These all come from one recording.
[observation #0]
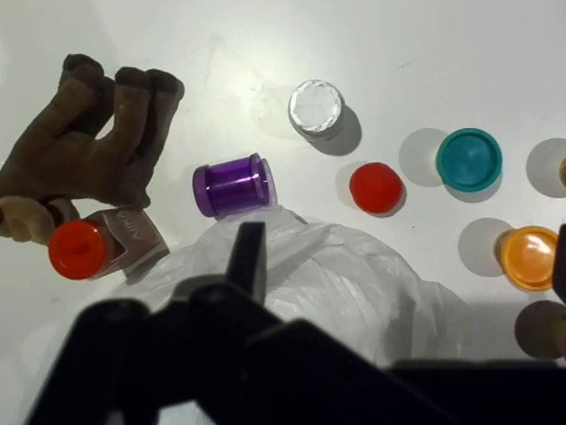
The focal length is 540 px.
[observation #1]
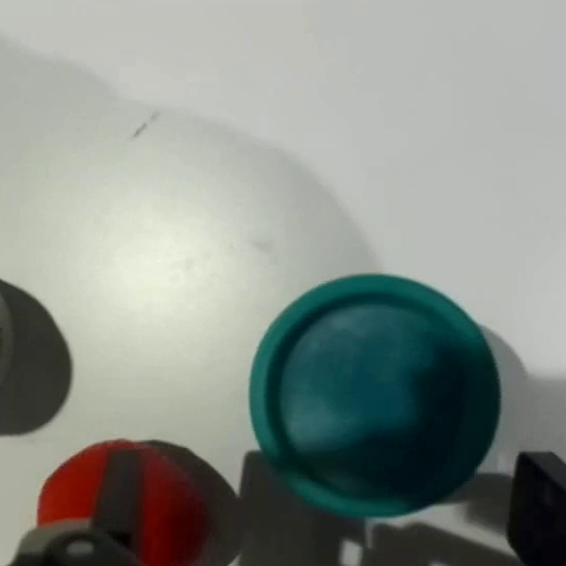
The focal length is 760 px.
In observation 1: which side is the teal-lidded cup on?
Right.
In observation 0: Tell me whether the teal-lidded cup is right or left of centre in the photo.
Right.
